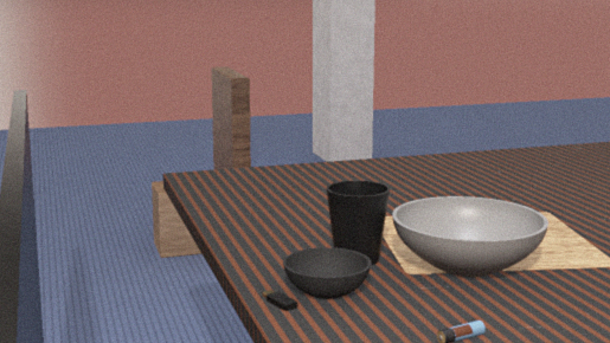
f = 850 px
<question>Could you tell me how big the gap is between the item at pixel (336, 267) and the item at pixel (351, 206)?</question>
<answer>around 0.034 meters</answer>
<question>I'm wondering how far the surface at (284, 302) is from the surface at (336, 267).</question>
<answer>around 0.106 meters</answer>
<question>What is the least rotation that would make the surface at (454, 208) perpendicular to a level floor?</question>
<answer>around 21 deg</answer>
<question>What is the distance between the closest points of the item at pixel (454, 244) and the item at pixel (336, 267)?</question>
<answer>around 0.054 meters</answer>
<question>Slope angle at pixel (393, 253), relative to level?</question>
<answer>around 1 deg</answer>
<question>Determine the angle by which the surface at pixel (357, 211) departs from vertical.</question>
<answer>around 7 deg</answer>
